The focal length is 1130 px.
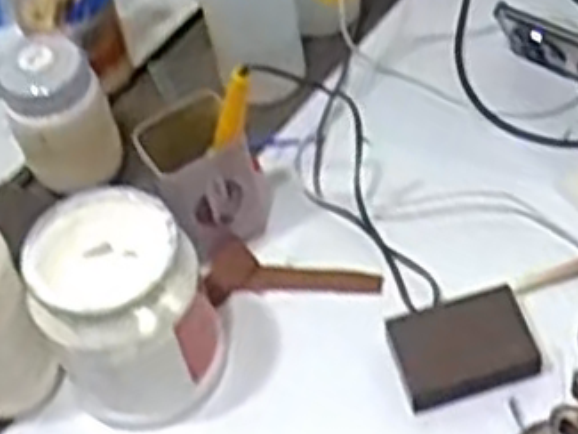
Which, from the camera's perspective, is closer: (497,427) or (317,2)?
(497,427)

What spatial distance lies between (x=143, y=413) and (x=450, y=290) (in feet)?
0.793

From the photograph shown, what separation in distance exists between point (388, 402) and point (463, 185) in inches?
7.85

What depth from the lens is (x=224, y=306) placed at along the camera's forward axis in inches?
34.33

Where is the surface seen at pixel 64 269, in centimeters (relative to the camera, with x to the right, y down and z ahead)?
(-15.3, 3.6, 78.7)

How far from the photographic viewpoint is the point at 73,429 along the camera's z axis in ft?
2.677

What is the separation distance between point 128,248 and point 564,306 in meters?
0.318

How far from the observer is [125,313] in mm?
726

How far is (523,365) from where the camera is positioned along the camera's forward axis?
78.5 cm

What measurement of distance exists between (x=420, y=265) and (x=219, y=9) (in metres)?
0.277

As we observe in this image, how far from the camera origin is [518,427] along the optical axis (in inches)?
30.18

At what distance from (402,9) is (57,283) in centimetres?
44.0

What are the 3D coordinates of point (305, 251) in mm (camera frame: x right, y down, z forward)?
(13, 28, 899)

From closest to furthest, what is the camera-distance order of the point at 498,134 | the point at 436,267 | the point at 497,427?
1. the point at 497,427
2. the point at 436,267
3. the point at 498,134

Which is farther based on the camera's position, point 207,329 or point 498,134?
point 498,134

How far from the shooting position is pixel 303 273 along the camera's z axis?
0.880m

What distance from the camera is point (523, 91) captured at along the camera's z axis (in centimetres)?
102.1

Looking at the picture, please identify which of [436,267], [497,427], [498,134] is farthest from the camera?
[498,134]

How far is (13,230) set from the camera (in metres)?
0.941

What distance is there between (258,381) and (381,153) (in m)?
0.230

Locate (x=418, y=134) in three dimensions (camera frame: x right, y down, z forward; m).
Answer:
(0.110, -0.071, 0.954)

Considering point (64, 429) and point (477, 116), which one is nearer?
point (64, 429)

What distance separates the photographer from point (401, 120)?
0.963 m
